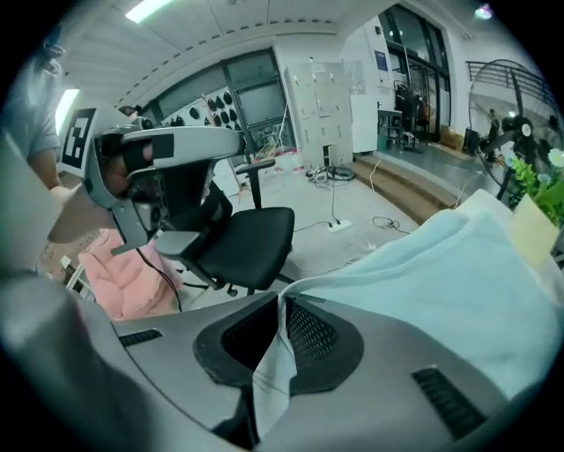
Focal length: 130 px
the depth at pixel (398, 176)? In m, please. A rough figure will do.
Close to 1.34 m.
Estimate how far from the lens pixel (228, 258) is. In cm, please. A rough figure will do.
Close to 61 cm.
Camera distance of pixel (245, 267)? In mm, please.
It's roughly 546 mm from the lens.
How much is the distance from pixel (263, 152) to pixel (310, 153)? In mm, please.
Around 938 mm, point to point.
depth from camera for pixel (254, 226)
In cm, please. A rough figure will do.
74 cm, roughly.
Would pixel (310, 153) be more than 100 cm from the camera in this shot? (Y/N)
Y.
